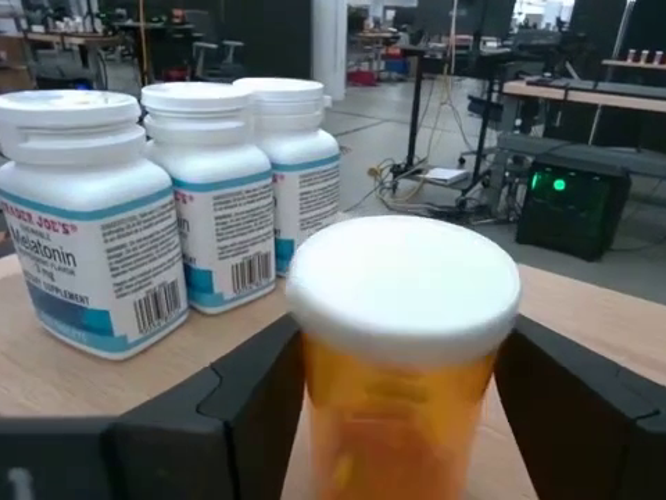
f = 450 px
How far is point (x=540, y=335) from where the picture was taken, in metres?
0.086 m.

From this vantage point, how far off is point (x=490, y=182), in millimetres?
2886 mm.

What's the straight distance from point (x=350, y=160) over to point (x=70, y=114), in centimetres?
342.4 cm.

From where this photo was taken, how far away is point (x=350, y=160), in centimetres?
349.6 cm.

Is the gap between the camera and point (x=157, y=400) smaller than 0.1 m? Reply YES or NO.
YES.

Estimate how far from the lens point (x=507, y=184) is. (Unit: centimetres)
286.7 cm.

